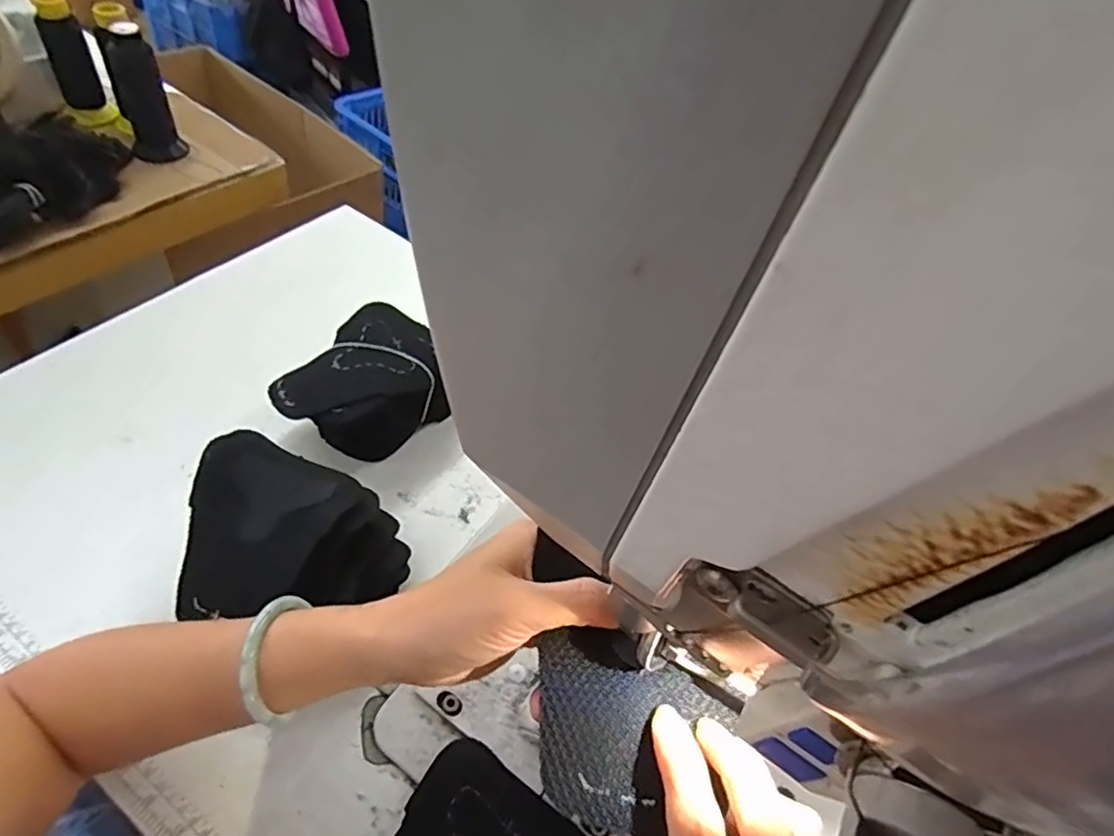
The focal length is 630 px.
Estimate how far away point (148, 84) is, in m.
0.67
